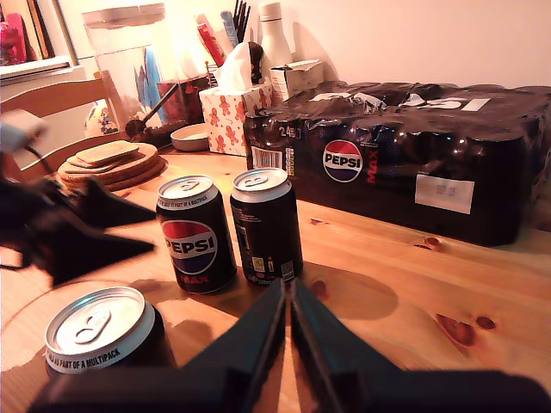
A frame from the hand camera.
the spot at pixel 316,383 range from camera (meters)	0.086
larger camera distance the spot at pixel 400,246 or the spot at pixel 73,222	spot at pixel 400,246
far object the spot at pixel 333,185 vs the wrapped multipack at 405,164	spot at pixel 333,185
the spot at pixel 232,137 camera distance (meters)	0.771
